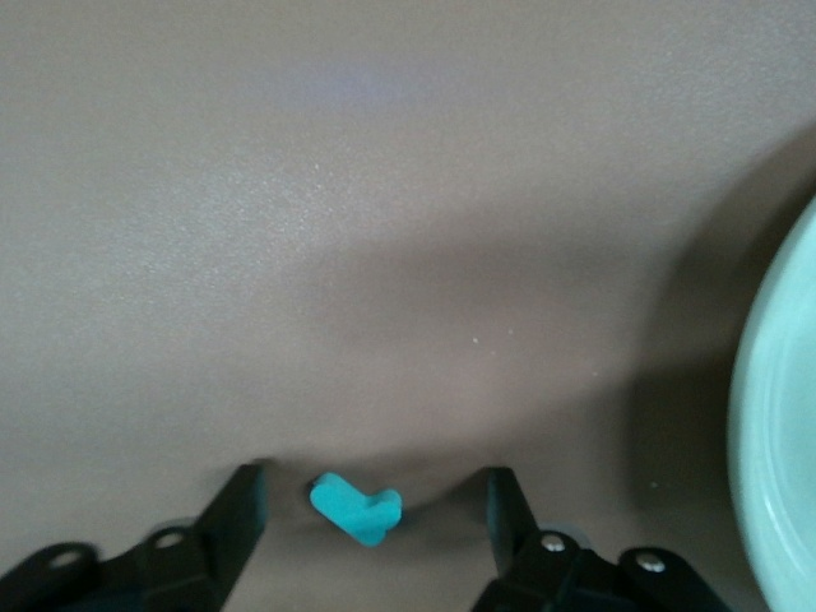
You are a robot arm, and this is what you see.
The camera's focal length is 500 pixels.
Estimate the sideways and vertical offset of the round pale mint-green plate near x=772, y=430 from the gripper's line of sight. right: 4.1 inches, up: 1.3 inches
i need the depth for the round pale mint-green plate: approx. 5.0 inches
